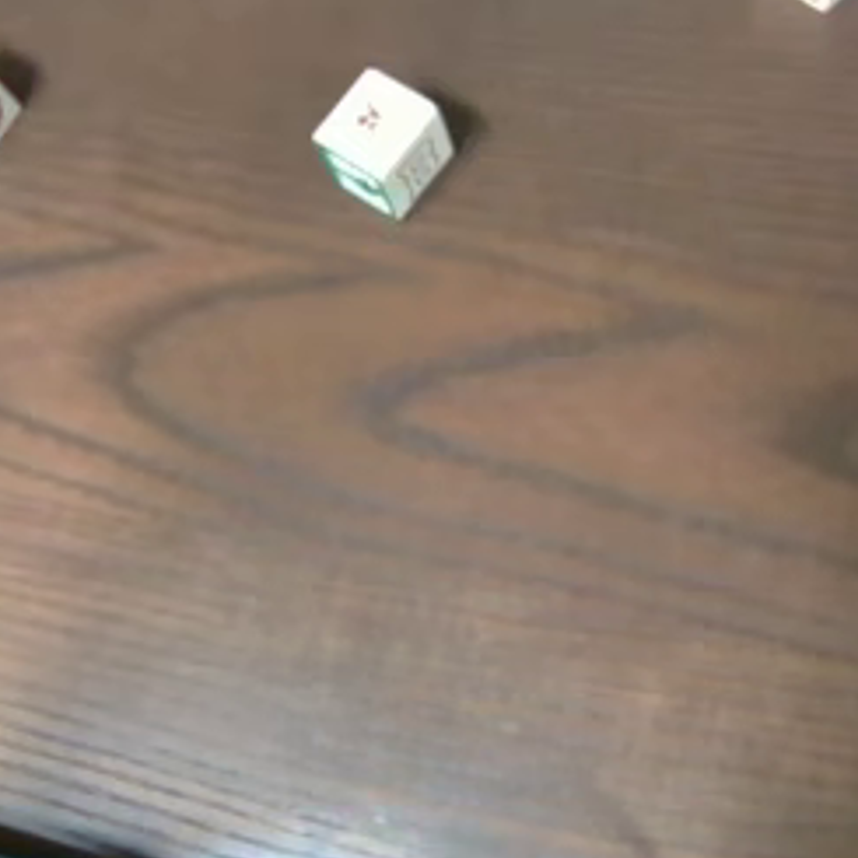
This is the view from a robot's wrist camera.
1. What is the distance between the camera and the cube near (383,134)?
a. 0.138 metres
b. 0.223 metres
c. 0.361 metres
c
2. Check whether the width of the cube near (383,134) is under 0.02 metres.
a. No
b. Yes
a
